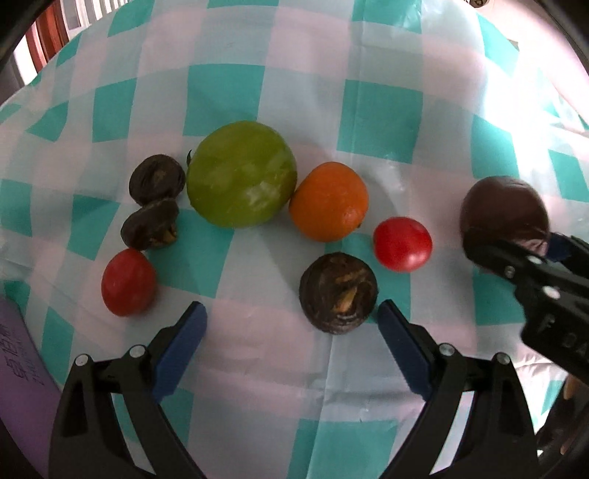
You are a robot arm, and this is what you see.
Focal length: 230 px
How wide is the orange fruit, for grasping purposes, in inches? Digits only.
1.6
what depth is the orange fruit at
[inches] Digits only.
4.2
Please tell me the depth of the small red tomato at 129,283 as seen from the camera. [inches] Digits only.
3.8
